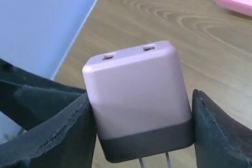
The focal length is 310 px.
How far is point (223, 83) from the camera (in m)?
0.43
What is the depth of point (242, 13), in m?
0.43
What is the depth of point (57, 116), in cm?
11.2
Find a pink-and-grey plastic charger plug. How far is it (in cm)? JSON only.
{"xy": [133, 84], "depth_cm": 12.5}
